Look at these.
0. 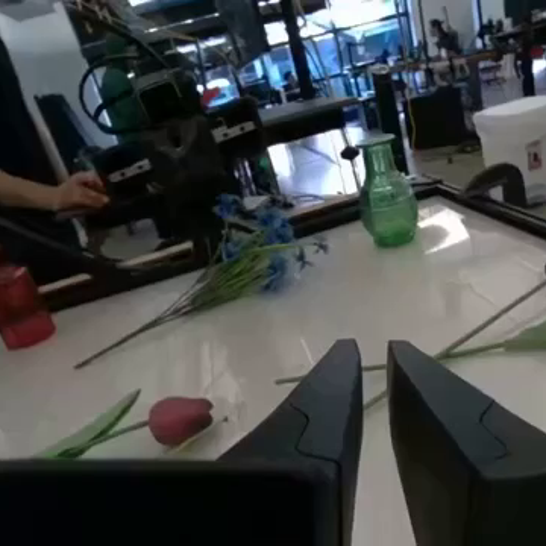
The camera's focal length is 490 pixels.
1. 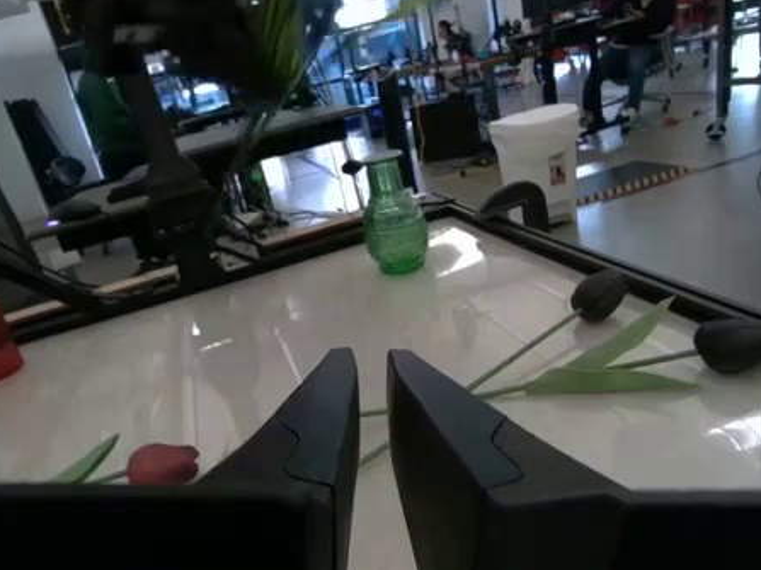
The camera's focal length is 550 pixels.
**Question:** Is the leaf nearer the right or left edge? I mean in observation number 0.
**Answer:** left

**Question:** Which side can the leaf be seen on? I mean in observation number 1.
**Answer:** right

